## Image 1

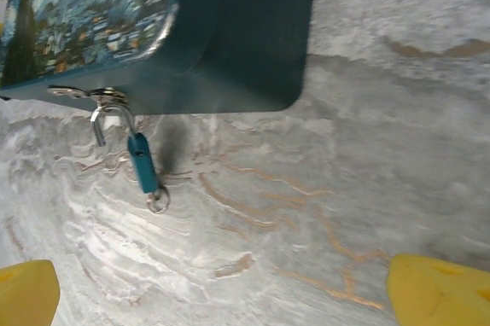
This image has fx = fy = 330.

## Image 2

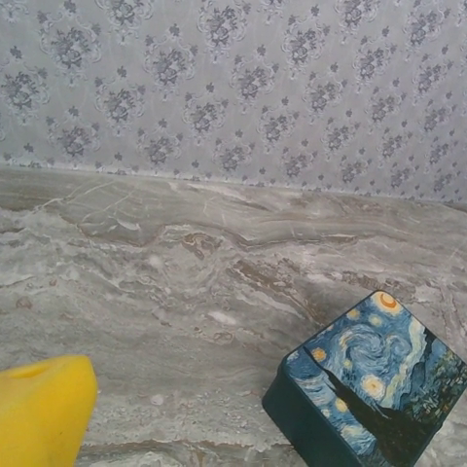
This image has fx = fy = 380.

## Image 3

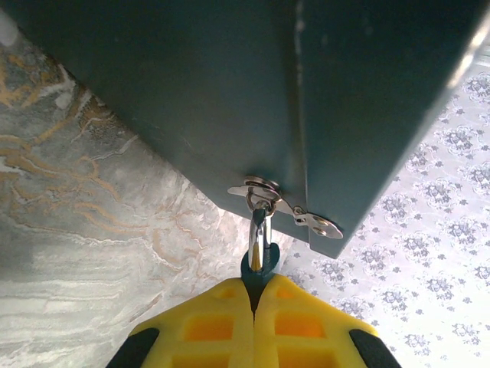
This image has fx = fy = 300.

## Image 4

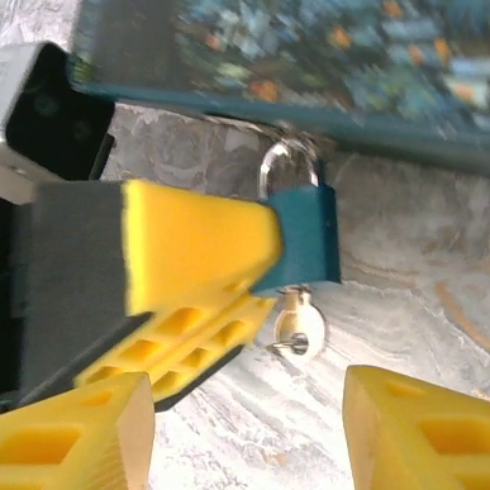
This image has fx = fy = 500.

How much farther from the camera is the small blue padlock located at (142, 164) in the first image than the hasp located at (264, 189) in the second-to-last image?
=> 0.083 meters
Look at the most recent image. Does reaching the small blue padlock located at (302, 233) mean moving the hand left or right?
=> Right
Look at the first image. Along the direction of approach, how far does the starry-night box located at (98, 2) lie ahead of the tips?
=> Approximately 0.060 meters
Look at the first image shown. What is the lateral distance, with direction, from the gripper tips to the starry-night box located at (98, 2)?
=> Left: 0.044 meters
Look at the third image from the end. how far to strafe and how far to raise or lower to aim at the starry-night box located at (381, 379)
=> Right: 0.095 meters; down: 0.201 meters
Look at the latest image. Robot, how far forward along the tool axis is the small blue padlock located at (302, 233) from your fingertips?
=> Approximately 0.035 meters
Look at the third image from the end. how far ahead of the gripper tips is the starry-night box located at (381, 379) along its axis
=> Approximately 0.186 meters
